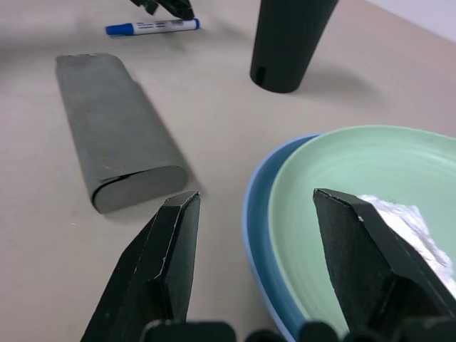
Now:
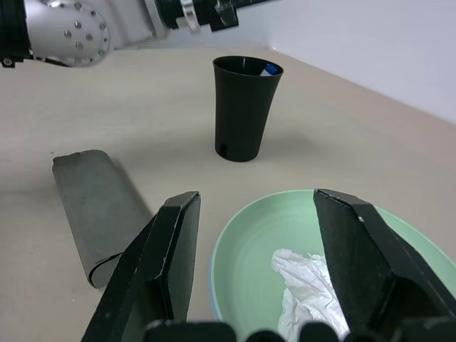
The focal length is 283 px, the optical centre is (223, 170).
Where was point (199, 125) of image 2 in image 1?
[231, 46]
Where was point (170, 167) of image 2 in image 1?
[195, 87]
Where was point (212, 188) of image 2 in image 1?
[243, 117]
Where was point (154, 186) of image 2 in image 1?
[175, 106]
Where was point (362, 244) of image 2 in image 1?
on the gripper
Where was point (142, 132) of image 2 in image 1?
[164, 44]
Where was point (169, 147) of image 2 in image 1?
[194, 65]
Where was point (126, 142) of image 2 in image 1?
[144, 53]
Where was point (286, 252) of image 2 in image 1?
hidden
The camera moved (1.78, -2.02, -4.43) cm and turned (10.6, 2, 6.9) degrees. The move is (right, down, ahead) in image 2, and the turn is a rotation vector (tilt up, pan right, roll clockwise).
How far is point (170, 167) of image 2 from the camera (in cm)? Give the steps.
Match in image 1: (195, 87)
Lens distortion: small
With the camera's turn undone = (195, 87) rotated by (-10.6, -2, -6.9) degrees = (180, 146)
Shift in y = 146 − 167 = -21 px
Pixels from centre = 146 − 170 = -24 px
Depth = (focal length × move down − pixels from centre × move ahead) ÷ shift = (283 × (-2.02) − (-24) × (-4.43)) ÷ (-21) = (-571.66 − 106.32) ÷ (-21) = -677.98 ÷ (-21) = 32.3 cm
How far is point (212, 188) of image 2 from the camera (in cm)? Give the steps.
Match in image 1: (243, 117)
Lens distortion: small
With the camera's turn undone = (243, 117) rotated by (-10.6, -2, -6.9) degrees = (230, 169)
Shift in y = 169 − 188 = -19 px
Pixels from centre = 169 − 170 = -1 px
Depth = (focal length × move down − pixels from centre × move ahead) ÷ shift = (283 × (-2.02) − (-1) × (-4.43)) ÷ (-19) = (-571.66 − 4.43) ÷ (-19) = -576.09 ÷ (-19) = 30.3 cm
